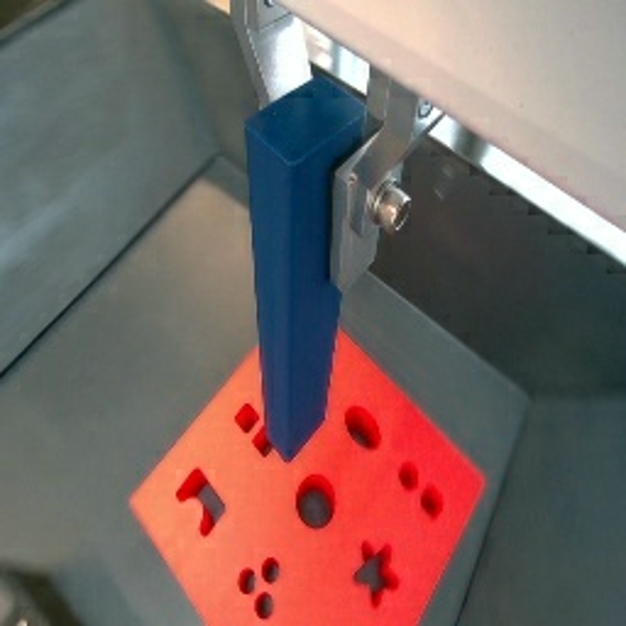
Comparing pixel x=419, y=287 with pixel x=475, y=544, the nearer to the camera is pixel x=475, y=544.
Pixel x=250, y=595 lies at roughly 31 cm from the camera.
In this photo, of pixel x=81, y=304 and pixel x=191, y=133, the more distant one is pixel x=191, y=133.
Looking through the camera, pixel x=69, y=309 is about 46 cm away.
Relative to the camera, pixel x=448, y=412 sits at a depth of 43 cm.
